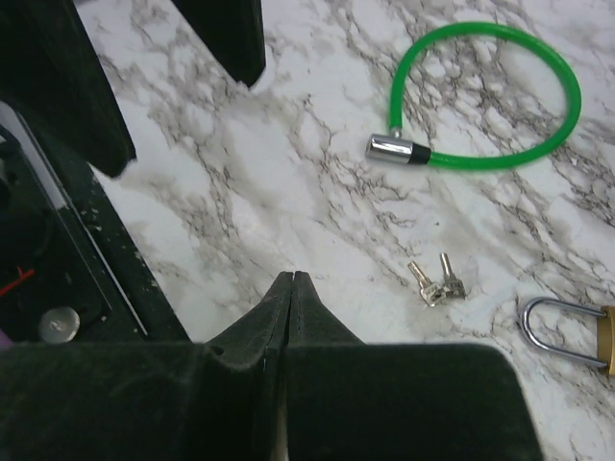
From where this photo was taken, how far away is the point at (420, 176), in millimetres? around 363 mm
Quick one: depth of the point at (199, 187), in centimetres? around 34.7 cm
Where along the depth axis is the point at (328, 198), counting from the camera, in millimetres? around 350 mm
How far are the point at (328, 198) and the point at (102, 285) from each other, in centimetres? around 20.7 cm
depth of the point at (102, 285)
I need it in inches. around 12.2 in
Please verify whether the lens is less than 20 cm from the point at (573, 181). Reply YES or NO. NO
